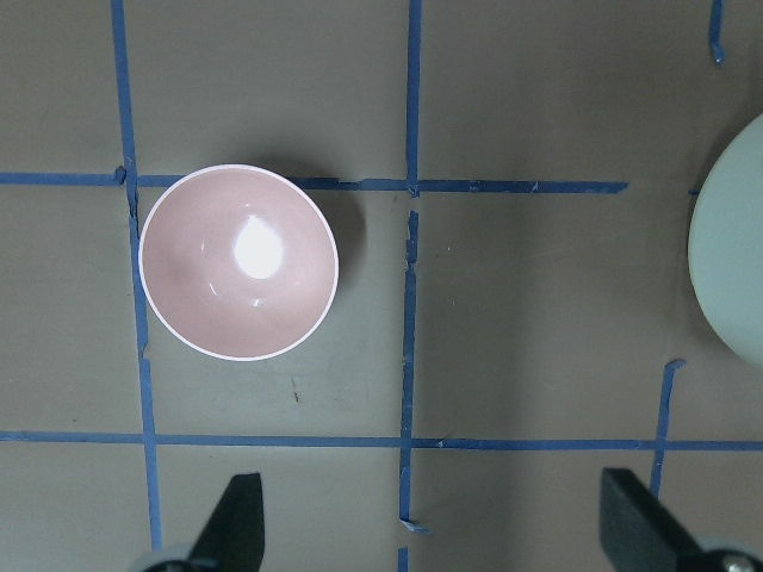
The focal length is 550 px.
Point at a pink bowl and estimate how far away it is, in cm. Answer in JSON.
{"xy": [240, 261], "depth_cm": 47.9}
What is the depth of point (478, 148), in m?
0.466
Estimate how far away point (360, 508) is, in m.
0.531
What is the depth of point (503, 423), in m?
0.514
